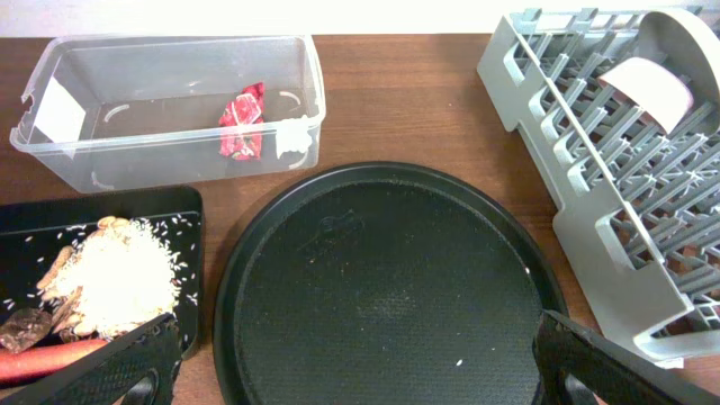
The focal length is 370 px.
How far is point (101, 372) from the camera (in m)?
0.067
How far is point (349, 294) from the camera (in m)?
0.391
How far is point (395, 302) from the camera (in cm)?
39.0
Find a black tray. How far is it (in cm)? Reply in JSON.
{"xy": [388, 286], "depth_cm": 39.9}
